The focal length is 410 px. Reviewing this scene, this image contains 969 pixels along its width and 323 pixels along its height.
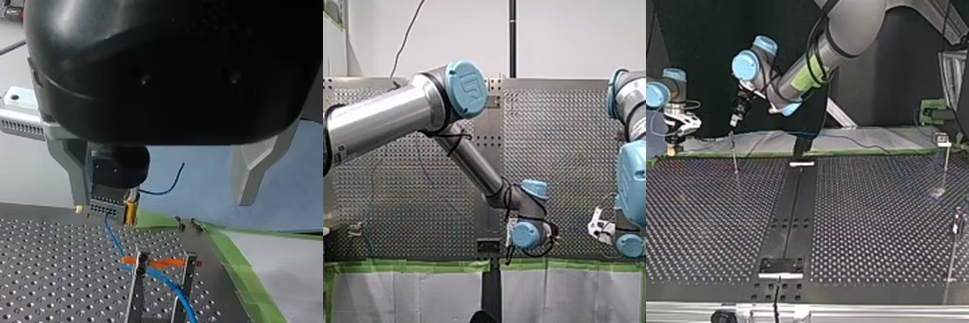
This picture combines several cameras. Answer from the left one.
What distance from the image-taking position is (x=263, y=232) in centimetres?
74.3

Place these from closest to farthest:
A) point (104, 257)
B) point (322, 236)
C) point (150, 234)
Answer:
point (104, 257) < point (150, 234) < point (322, 236)

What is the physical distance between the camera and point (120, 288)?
0.462m

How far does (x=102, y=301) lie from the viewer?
43.0 centimetres

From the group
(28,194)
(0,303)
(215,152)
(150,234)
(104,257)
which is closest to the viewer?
(0,303)

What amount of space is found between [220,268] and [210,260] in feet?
0.073

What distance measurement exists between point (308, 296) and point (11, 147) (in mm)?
805

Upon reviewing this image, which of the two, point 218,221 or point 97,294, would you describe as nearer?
point 97,294

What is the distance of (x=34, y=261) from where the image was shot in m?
0.483

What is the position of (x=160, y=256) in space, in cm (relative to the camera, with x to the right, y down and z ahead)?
(-0.1, 13.0, 55.7)

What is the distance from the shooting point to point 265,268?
58.4cm

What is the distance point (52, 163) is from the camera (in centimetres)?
109.3

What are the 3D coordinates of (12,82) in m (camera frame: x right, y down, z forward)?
(-0.449, -0.238, 1.218)

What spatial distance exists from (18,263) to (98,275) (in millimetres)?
97

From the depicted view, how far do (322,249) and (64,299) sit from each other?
0.464m

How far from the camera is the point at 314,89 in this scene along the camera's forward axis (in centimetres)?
114.9

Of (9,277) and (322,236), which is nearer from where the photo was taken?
(9,277)

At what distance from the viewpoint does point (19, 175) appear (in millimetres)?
1079

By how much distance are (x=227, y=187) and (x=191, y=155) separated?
0.482ft

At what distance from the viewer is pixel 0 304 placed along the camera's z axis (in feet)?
1.286

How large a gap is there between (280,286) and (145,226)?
211 mm

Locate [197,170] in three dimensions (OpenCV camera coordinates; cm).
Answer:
(8.1, 2.0, 93.8)

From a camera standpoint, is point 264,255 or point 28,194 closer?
point 264,255
